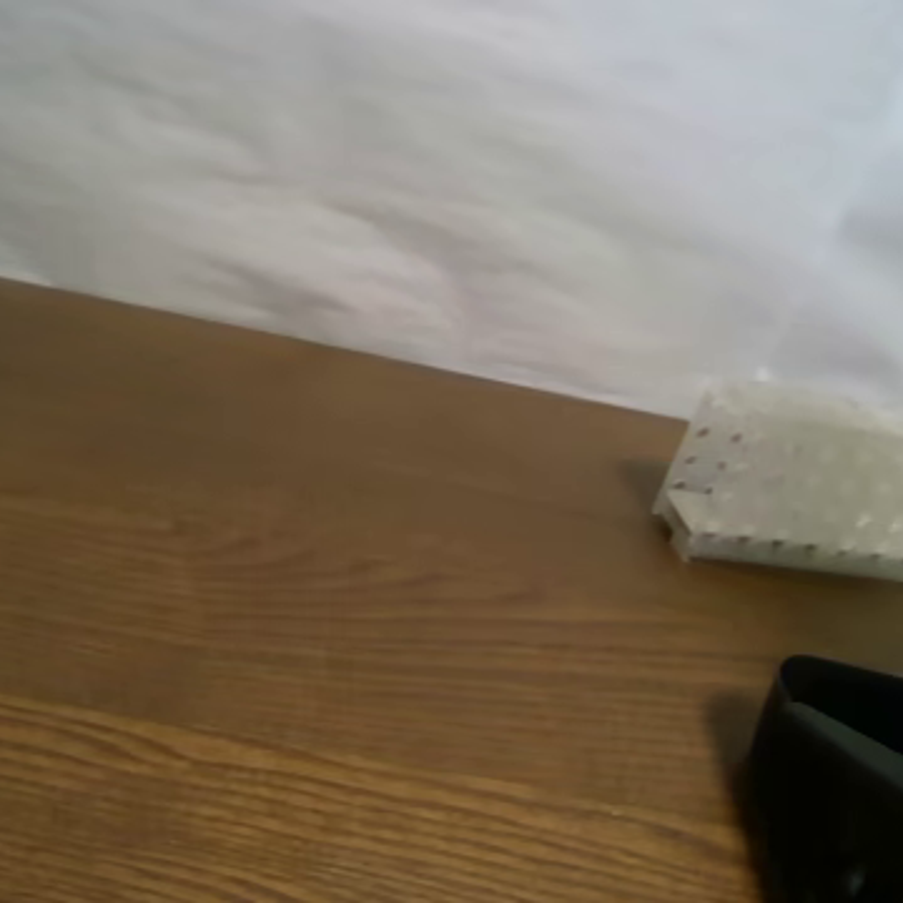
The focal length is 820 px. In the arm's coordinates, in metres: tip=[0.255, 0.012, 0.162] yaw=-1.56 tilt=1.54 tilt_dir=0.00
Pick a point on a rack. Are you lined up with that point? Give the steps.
Rack: at (836, 490)
Where the gripper would land, going straight down: below the picture
Offset right in the picture ≈ 0.277 m
Offset up in the picture ≈ 0.336 m
Picture right, in the arm's axes = (cos(yaw), sin(yaw)) = (cos(-1.56), sin(-1.56)) = (0.011, -1.000)
Picture up, in the arm's axes = (-sin(yaw), cos(yaw)) = (1.000, 0.011)
Move = offset right · picture right + offset up · picture up = 0.277 · (0.011, -1.000) + 0.336 · (1.000, 0.011) = (0.339, -0.273) m
New position = tip + move = (0.255, 0.012) + (0.339, -0.273) = (0.594, -0.261) m
Length of the move = √(0.339² + (-0.273)²) = 0.435 m
Lined up (within 0.02 m)? 0.435 ≥ 0.02, so no
